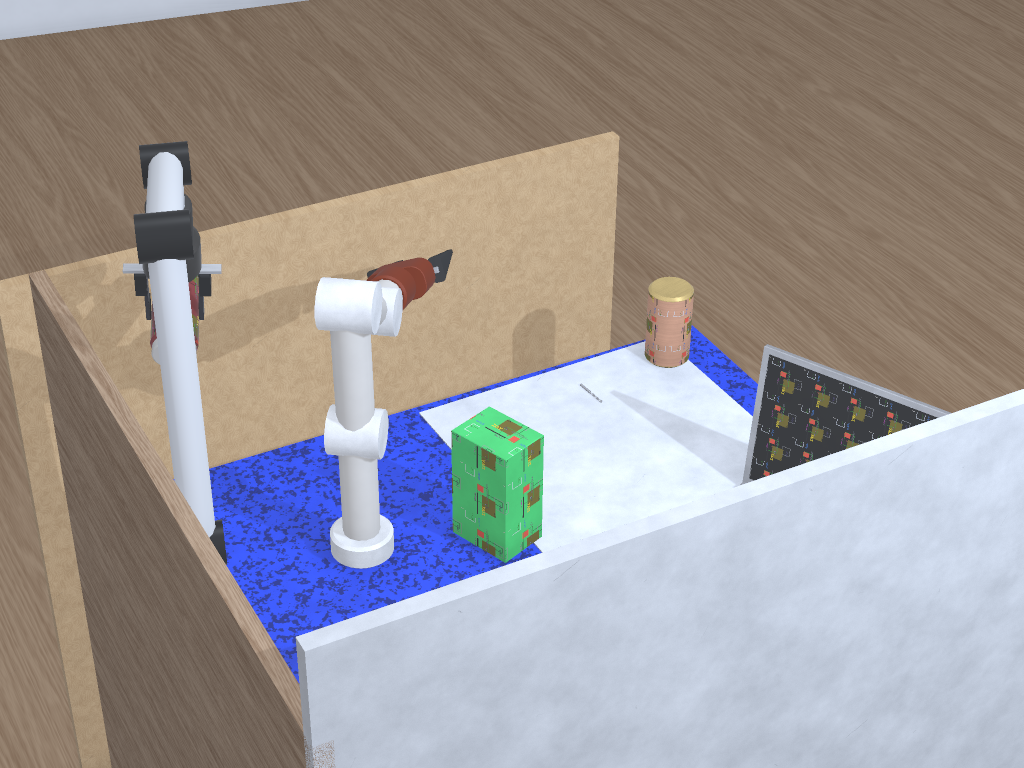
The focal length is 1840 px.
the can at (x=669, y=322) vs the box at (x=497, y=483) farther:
the can
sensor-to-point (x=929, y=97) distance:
17 ft
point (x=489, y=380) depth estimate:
10 ft
